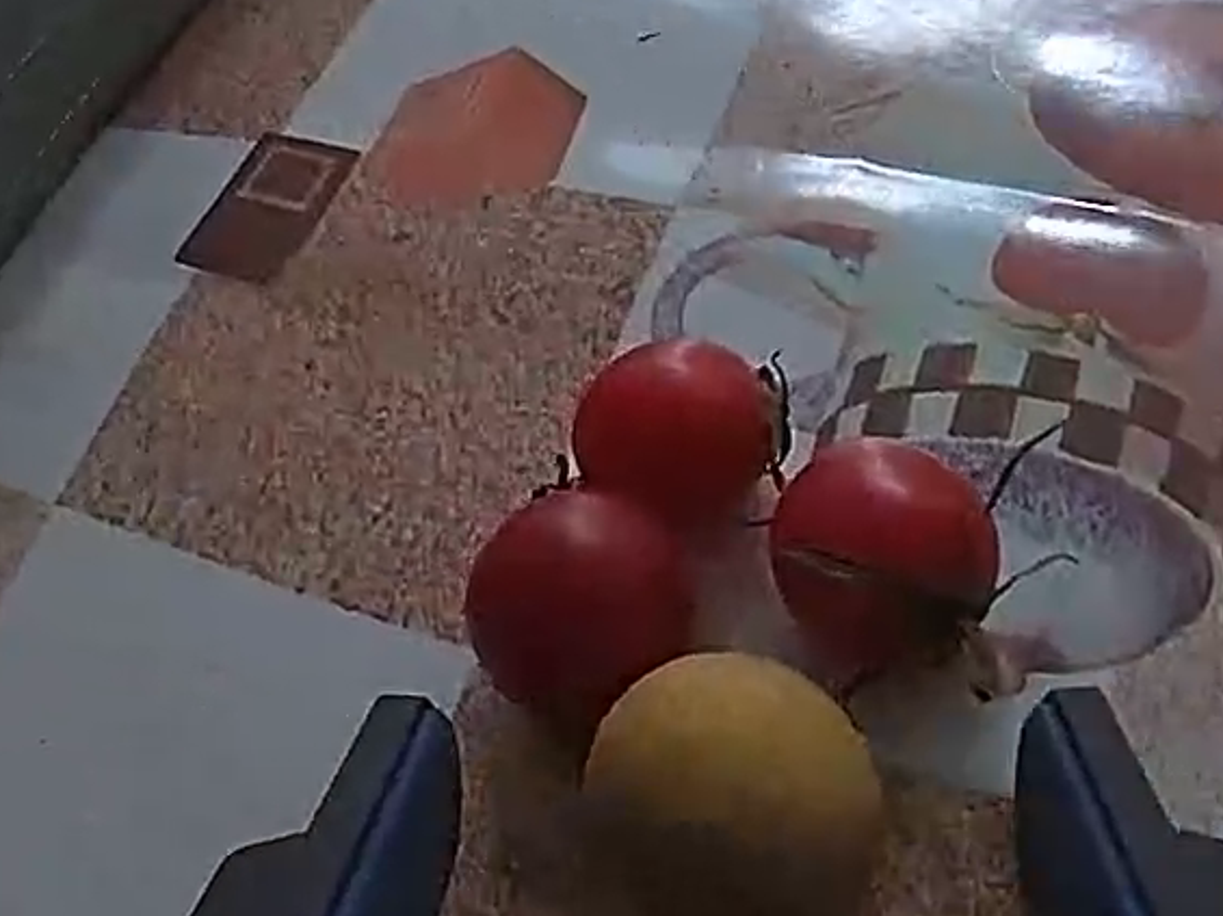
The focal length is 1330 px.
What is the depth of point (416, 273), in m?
0.17
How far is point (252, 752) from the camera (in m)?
0.14
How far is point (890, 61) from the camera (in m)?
0.18
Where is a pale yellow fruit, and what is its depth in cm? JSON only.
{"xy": [739, 802], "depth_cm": 10.8}
